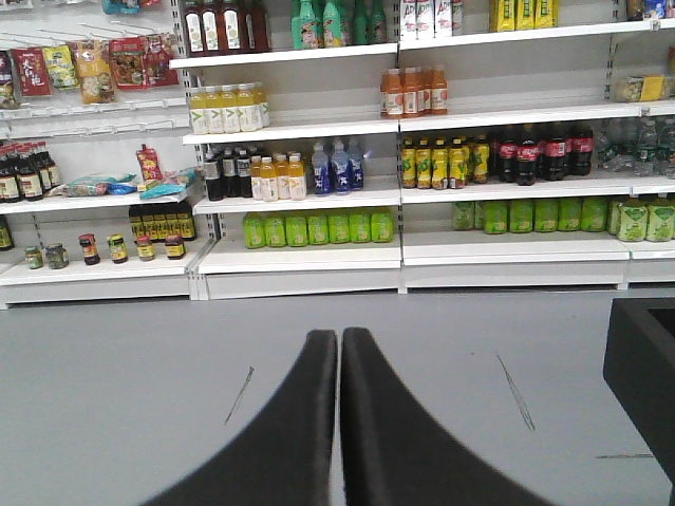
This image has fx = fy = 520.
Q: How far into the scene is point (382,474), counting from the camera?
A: 0.07 m.
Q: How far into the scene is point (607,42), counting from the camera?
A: 2.11 m.
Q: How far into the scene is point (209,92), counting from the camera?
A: 2.06 m.
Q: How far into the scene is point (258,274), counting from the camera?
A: 2.16 m.
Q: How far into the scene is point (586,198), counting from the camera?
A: 2.19 m.
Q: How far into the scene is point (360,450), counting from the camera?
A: 0.08 m.
